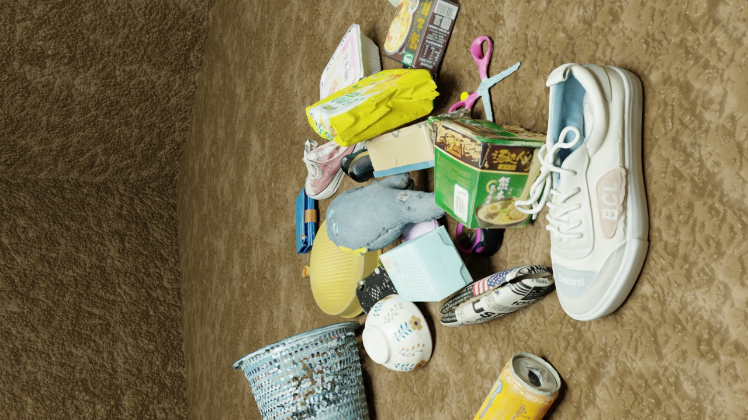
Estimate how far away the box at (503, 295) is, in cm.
60.9
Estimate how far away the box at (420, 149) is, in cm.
74.4
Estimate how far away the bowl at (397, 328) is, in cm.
77.6
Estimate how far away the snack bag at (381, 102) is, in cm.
80.6
